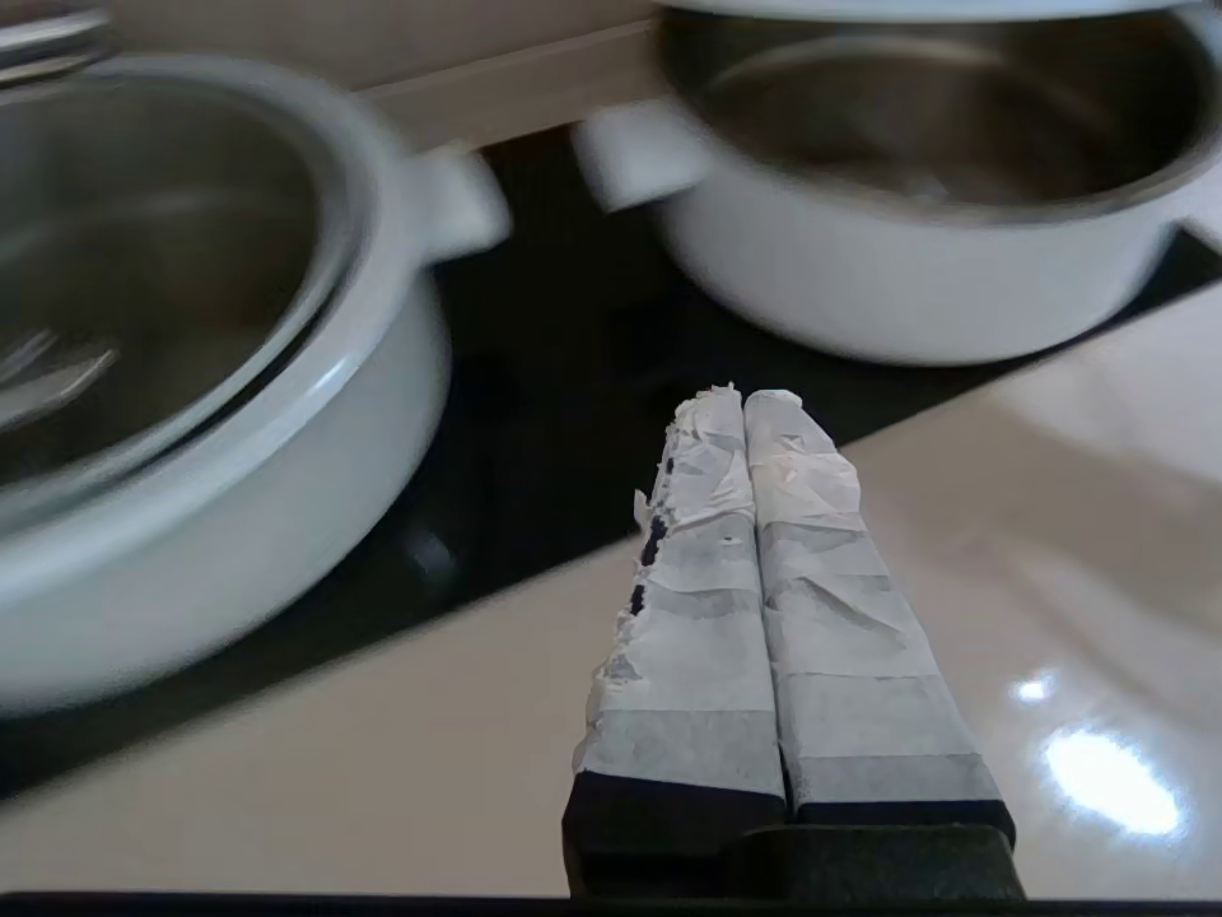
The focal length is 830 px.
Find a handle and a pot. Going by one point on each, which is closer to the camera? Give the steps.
Handle: at (640, 148), depth ≈ 44.1 cm
Pot: at (923, 176), depth ≈ 57.0 cm
Comparison: 44.1 < 57.0
Closer: handle
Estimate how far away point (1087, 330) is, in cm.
49.4
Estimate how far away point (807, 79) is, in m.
0.592
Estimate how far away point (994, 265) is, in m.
0.407
